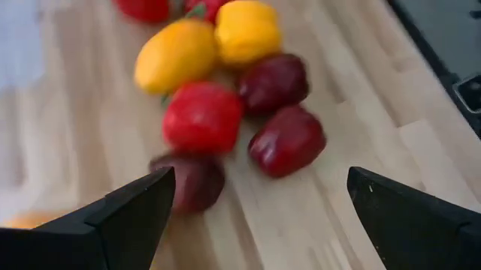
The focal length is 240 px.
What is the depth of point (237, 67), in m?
0.287
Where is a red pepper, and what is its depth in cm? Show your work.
Position in the image: (201, 115)
Endpoints: (167, 111), (239, 124)
Size in the image = √((239 - 167)² + (124 - 111)²) = 73 px
Actual size ≈ 7.1 cm
Depth = focal length × actual size / size in the image = 240 × 7.1 / 73 = 23.3 cm
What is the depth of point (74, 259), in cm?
5.1
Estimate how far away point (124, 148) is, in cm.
28.6
